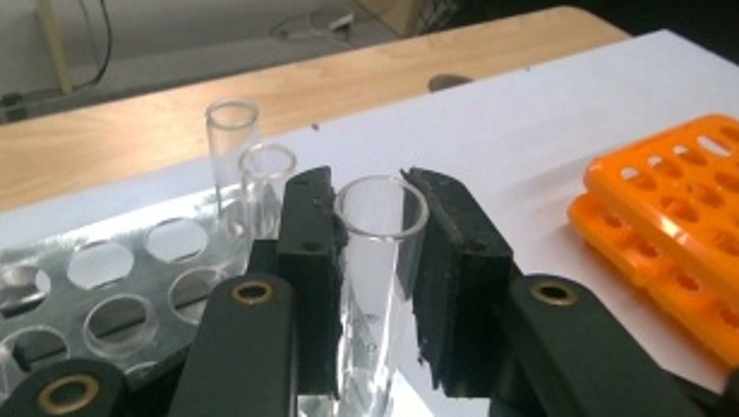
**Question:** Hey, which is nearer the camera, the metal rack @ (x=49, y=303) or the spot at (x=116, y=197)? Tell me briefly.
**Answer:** The metal rack @ (x=49, y=303), it seems.

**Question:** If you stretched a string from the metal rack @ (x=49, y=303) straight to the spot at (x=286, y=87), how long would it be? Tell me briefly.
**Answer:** Around 291 mm.

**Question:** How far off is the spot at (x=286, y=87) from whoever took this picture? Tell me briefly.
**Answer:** It's 399 mm away.

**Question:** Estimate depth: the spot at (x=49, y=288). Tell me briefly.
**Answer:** 138 mm.

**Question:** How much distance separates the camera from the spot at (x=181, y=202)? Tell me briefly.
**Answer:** Approximately 170 mm.

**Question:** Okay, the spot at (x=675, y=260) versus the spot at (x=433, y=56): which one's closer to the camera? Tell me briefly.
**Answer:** The spot at (x=675, y=260), by the look of it.

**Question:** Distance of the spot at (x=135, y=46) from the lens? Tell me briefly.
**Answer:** Roughly 1614 mm.

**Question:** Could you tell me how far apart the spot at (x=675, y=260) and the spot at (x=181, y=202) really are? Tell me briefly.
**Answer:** About 215 mm, straight-line.

